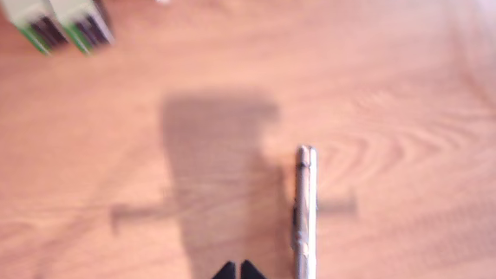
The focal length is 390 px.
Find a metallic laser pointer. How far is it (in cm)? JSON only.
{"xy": [303, 239], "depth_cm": 32.5}
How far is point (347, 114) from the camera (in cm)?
34.9
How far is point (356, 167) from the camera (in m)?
0.340
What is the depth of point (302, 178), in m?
0.334
